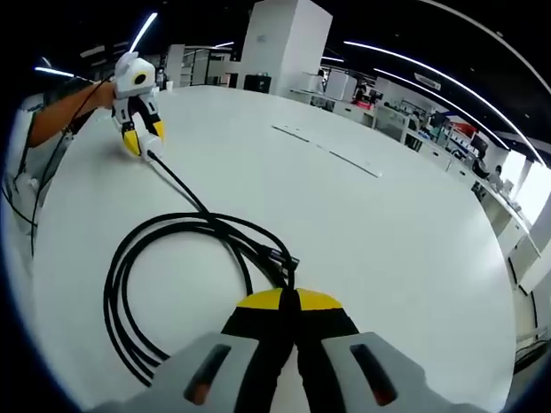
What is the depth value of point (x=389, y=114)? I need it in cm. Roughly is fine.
approx. 152 cm
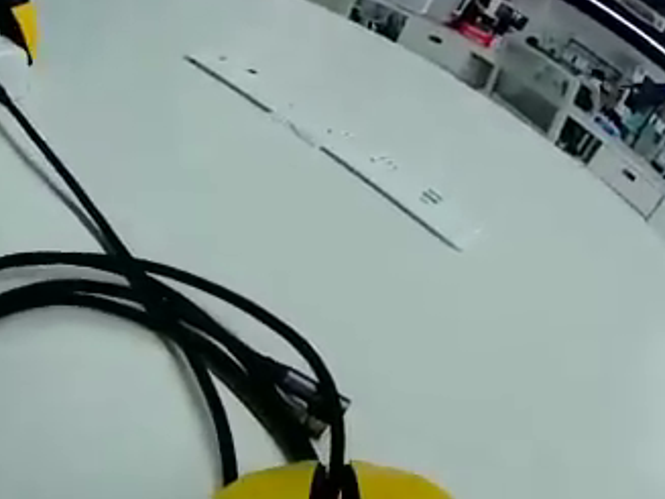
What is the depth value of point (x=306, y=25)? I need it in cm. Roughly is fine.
approx. 65 cm
